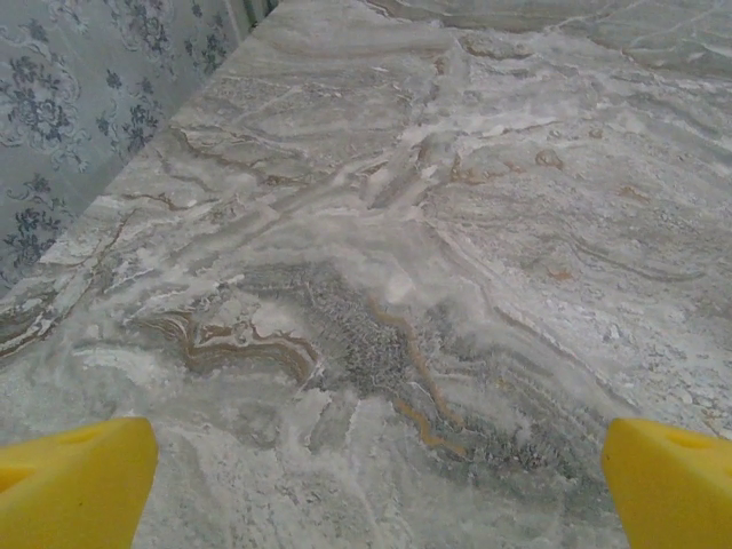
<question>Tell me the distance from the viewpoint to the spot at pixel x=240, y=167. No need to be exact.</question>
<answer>0.25 metres</answer>
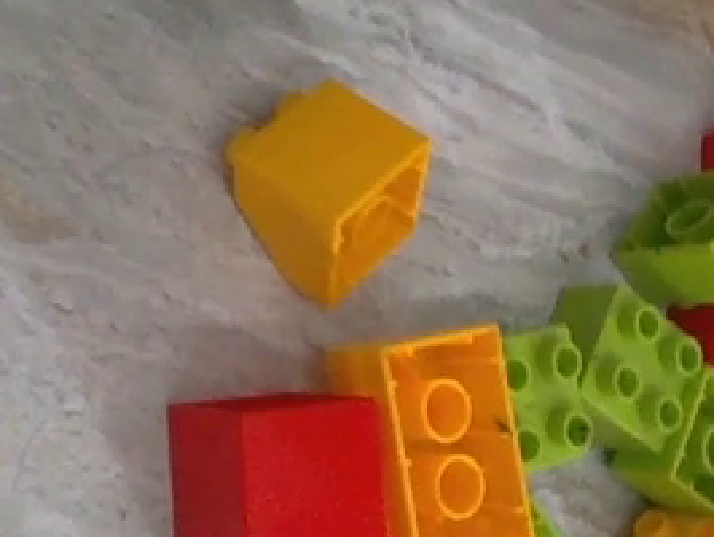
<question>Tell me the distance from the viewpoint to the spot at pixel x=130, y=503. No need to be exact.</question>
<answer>0.22 metres</answer>
